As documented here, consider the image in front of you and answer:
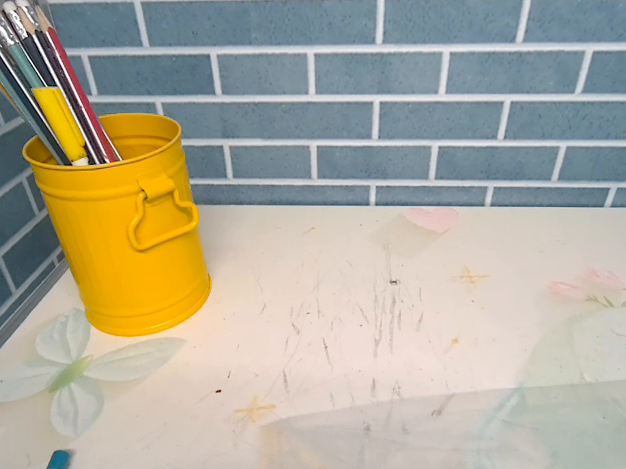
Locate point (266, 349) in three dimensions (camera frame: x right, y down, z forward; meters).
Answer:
(-0.032, 0.076, 0.319)

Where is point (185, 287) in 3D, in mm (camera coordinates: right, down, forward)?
(-94, 38, 345)

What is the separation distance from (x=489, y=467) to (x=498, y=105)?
0.334m

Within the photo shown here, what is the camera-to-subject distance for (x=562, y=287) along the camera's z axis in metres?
0.361

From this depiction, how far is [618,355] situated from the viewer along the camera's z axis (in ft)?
0.977

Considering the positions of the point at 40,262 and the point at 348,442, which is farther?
the point at 40,262

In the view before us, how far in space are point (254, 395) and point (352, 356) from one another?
2.76 inches

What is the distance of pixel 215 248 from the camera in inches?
17.07

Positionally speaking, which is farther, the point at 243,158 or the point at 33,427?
the point at 243,158

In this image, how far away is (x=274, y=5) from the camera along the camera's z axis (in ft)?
1.425

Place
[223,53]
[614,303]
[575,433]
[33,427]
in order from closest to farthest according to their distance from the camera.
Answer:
[575,433] < [33,427] < [614,303] < [223,53]

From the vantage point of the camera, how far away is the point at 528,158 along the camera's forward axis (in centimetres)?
47.5

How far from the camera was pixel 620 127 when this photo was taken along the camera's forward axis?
0.450 meters

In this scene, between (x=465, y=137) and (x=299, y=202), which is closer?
(x=465, y=137)

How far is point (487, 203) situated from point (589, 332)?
8.27 inches

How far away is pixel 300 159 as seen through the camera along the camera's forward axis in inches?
19.90

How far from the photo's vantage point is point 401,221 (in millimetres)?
461

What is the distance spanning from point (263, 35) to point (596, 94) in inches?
12.92

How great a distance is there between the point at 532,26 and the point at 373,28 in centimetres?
14.6

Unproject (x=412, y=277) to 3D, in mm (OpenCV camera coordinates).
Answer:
(85, 35, 382)

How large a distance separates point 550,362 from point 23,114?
1.191ft

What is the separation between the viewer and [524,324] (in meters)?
0.328

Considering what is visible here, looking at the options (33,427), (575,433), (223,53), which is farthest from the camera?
(223,53)
